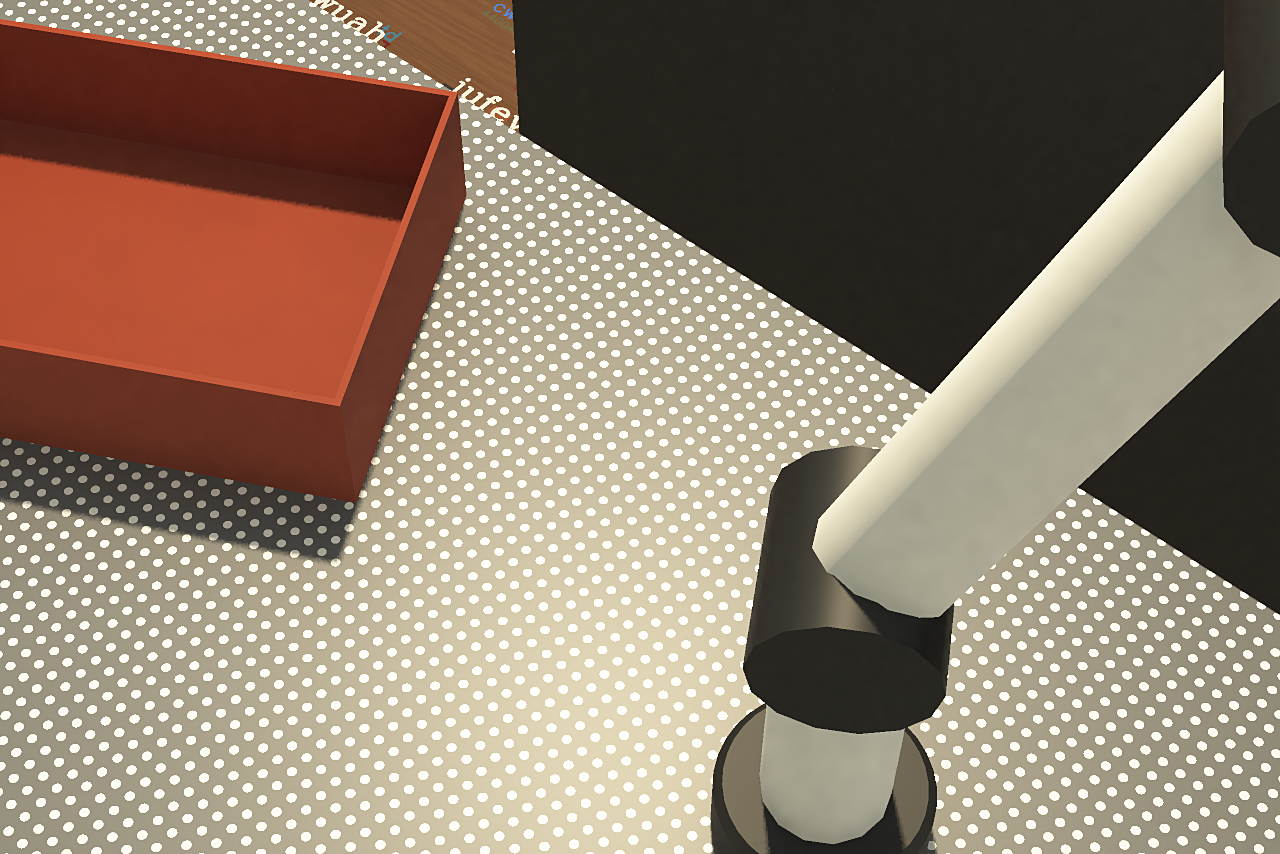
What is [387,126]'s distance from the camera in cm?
113.9

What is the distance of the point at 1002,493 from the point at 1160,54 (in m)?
0.728

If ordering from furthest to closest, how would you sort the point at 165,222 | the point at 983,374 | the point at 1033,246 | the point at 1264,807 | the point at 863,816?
the point at 1033,246 → the point at 165,222 → the point at 1264,807 → the point at 863,816 → the point at 983,374

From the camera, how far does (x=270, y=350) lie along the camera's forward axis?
1.106 meters

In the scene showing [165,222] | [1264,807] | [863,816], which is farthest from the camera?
[165,222]

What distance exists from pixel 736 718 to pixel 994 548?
28.2cm

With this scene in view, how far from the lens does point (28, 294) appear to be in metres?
1.127

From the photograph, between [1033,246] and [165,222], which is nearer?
[165,222]

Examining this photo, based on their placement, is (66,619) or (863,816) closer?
(863,816)

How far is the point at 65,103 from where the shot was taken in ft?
3.869

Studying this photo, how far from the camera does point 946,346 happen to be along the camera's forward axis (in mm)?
1690

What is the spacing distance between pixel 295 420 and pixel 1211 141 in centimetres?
52.9

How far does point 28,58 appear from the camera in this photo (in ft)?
3.796

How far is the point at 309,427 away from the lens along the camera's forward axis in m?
1.012

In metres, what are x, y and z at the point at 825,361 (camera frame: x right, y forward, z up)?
(0.093, 1.108, 0.033)

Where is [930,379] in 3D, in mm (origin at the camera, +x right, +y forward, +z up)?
(227, 1732, 37)

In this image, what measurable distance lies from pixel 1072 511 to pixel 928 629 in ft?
0.998

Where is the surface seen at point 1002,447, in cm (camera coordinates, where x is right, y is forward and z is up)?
(11.2, 68.5, -0.6)

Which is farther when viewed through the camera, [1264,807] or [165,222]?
[165,222]

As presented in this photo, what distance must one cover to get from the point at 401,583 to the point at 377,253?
202mm

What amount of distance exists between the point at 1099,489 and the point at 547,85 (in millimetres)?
561

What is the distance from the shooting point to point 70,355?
3.314 ft

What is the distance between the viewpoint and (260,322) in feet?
3.664
